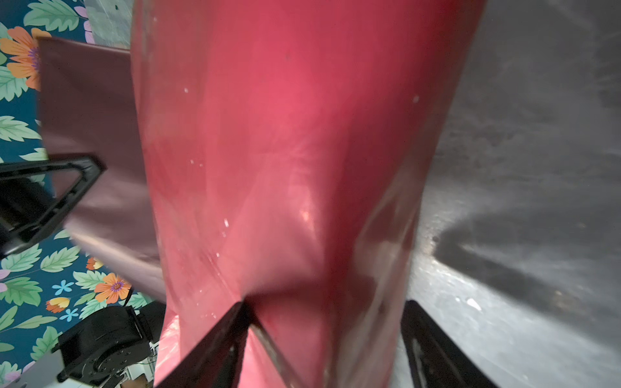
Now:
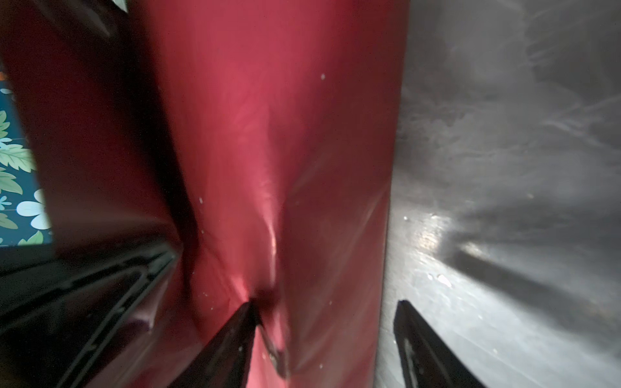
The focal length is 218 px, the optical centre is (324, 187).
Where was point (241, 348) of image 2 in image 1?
on the gripper
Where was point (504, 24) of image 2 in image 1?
[570, 42]
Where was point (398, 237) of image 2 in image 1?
[423, 255]
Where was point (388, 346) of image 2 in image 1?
[403, 363]
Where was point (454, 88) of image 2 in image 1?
[504, 106]
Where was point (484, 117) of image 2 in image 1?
[536, 140]
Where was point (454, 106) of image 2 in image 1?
[503, 125]
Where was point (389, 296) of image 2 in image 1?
hidden
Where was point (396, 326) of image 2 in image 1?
on the gripper
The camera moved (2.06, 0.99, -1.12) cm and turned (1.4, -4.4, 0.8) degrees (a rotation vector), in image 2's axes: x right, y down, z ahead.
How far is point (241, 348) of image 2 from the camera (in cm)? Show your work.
In image 1: it moves with the camera, so can't triangulate
Depth ≈ 7.8 cm
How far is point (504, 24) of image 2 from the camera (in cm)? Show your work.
In image 1: (570, 42)
Lens distortion: small, but non-square pixels can throw off triangulation
Depth ≈ 7.4 cm
